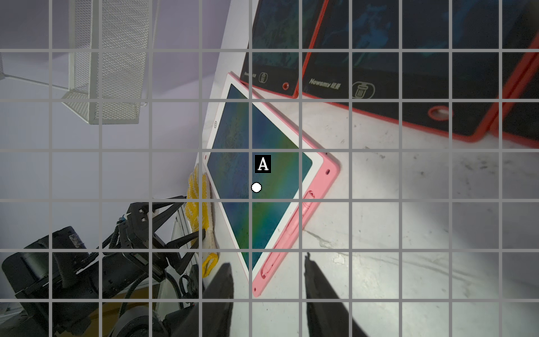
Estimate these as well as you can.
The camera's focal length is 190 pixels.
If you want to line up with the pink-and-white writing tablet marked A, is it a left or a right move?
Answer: Left
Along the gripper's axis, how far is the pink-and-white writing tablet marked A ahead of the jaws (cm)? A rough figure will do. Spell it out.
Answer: Fifteen centimetres
